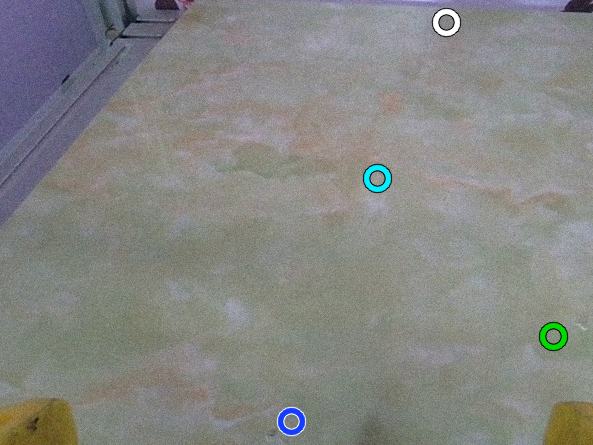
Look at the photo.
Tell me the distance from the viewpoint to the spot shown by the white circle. The depth is 37.1 centimetres.
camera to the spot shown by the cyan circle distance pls That's 25.0 centimetres.
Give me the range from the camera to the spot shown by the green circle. Depth: 18.0 centimetres.
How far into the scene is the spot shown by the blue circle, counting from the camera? I'd say 16.3 centimetres.
